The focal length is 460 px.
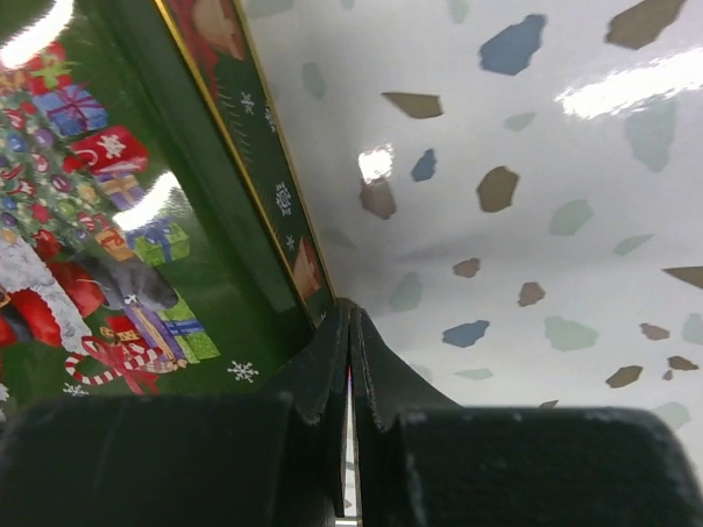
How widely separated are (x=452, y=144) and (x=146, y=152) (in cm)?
8.8

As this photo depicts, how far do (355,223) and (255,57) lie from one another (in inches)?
2.49

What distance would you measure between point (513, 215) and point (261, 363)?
0.302 feet

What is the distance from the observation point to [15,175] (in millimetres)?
113

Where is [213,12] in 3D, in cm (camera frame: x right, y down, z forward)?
(-3.5, -6.5, 11.7)

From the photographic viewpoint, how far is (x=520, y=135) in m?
0.14

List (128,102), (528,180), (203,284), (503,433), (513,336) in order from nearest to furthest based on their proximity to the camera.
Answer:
1. (503,433)
2. (128,102)
3. (203,284)
4. (528,180)
5. (513,336)

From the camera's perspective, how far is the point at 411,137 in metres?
0.14

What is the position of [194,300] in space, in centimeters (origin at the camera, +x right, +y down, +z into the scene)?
(-4.2, 1.0, 12.2)

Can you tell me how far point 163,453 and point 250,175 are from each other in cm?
9.4

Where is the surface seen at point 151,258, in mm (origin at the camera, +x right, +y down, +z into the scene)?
(-51, -1, 118)

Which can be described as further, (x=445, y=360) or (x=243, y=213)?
(x=445, y=360)

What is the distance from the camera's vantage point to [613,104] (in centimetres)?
12.5

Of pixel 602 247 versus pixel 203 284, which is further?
pixel 602 247

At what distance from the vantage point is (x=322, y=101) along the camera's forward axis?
0.14m

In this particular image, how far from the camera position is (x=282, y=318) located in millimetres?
128

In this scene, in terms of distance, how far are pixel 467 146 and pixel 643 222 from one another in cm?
5.9

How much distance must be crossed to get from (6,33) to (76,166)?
2.9cm

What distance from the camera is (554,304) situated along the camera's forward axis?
0.16 m

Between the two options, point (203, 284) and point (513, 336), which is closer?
point (203, 284)

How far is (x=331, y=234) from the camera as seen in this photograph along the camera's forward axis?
0.558 ft

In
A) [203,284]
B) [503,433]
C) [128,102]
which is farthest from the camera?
[203,284]

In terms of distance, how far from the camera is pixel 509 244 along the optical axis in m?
0.15
